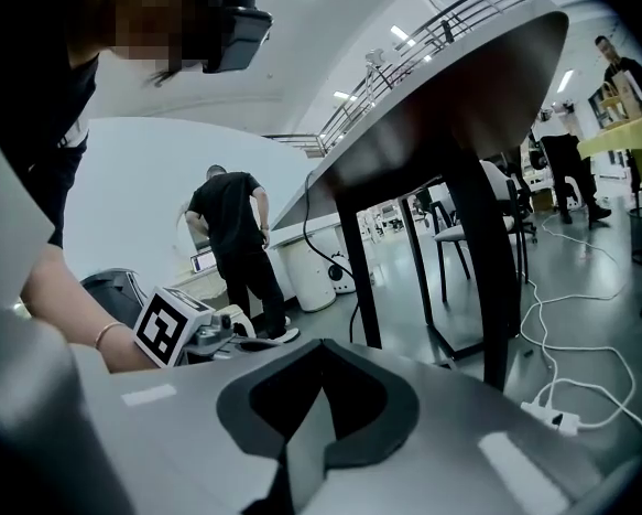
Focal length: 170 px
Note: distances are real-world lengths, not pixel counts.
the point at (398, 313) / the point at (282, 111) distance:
725 cm.
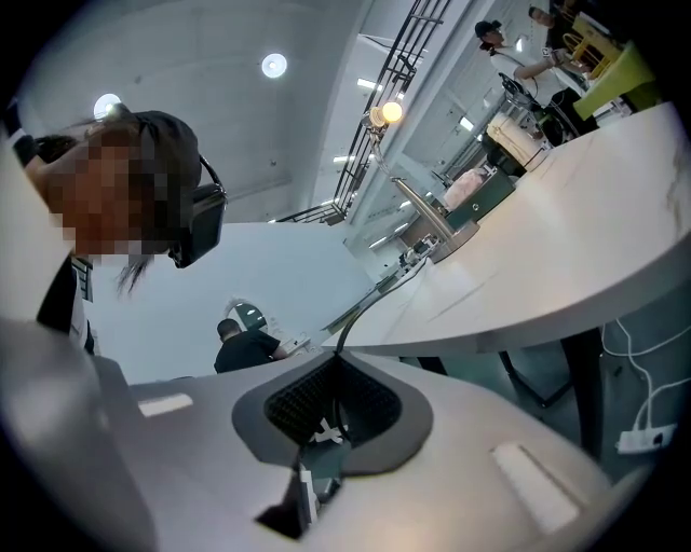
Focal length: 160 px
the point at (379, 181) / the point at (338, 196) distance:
220 cm.
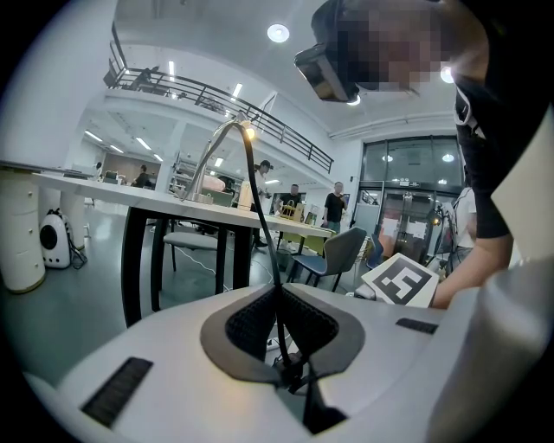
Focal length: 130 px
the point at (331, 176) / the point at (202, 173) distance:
557 cm.
